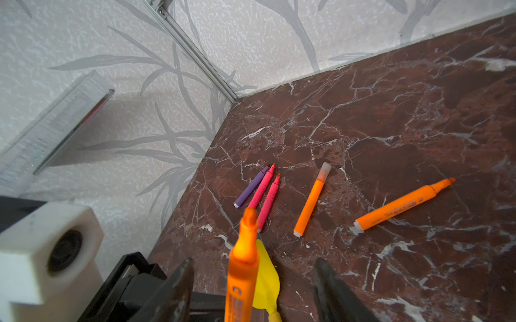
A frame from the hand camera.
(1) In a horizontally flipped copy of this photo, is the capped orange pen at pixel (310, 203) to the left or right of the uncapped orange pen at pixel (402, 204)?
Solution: right
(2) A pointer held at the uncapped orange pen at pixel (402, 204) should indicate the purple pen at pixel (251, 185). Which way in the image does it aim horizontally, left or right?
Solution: left
